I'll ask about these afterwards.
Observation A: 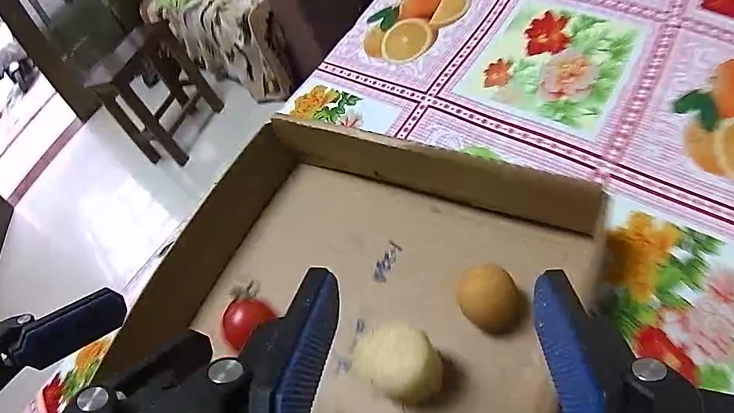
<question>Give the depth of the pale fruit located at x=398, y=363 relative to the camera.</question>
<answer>roughly 7 inches</answer>
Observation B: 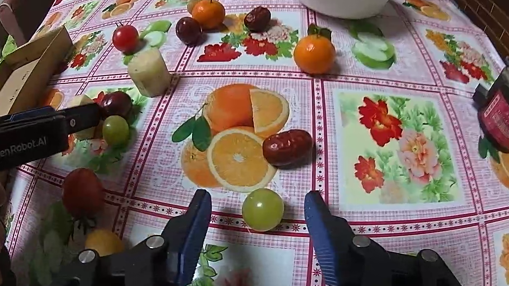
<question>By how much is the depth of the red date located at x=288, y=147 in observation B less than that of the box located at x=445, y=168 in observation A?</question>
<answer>3 inches</answer>
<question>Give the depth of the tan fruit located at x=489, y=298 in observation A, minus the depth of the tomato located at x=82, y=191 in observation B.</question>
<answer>3 inches</answer>
